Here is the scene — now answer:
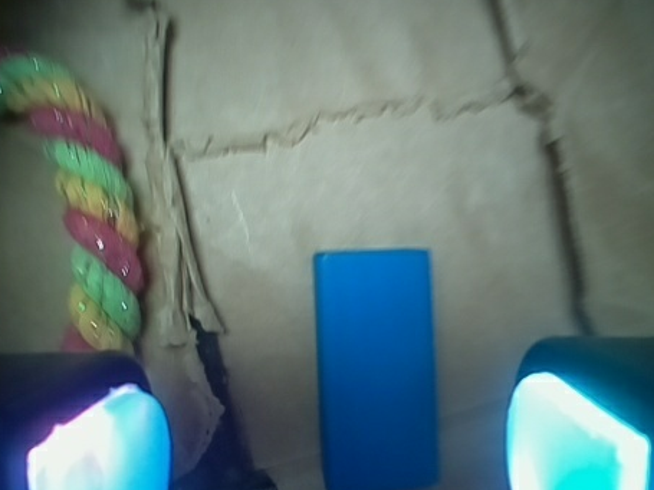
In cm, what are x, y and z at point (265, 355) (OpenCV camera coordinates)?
(-1.7, 3.0, 12.9)

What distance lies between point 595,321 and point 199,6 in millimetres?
142

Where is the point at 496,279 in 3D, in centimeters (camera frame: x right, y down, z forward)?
(4.8, 1.0, 13.5)

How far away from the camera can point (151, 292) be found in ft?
0.399

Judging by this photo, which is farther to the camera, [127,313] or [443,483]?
[443,483]

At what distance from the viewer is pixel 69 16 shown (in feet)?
0.406

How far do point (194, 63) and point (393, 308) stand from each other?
86 millimetres

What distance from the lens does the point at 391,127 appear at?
13.3 centimetres

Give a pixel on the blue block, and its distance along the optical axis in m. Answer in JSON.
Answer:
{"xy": [375, 370], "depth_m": 0.118}

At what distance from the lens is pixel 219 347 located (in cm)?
12.8

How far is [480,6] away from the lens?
135mm

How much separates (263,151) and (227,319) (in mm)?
47

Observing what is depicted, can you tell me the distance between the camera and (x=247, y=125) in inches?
5.11

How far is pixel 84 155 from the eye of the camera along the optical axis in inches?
4.39

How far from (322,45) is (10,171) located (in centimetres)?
9.3

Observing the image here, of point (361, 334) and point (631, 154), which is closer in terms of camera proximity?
point (361, 334)

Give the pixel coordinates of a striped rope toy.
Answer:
(74, 197)

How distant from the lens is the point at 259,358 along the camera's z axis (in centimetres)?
12.9

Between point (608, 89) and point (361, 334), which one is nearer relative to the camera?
point (361, 334)
